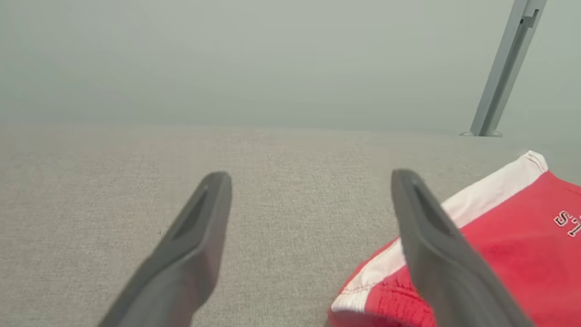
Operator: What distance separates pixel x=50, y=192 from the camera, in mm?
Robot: 311 millimetres.
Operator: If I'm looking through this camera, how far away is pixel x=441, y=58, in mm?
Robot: 746 millimetres from the camera.
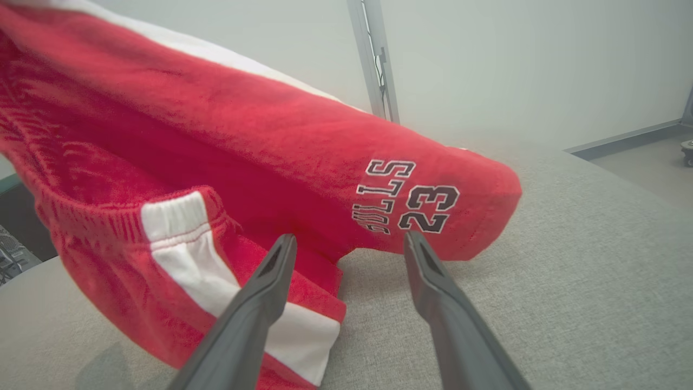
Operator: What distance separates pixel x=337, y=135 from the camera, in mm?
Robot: 136 millimetres.
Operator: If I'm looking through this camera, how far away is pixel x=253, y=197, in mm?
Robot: 154 millimetres from the camera.
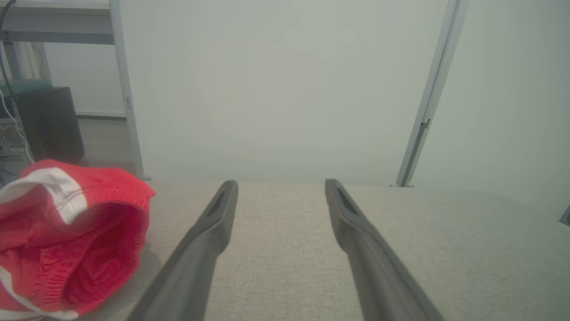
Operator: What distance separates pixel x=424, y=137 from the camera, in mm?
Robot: 806 millimetres.
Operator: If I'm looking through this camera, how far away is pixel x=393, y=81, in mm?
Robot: 715 millimetres from the camera.
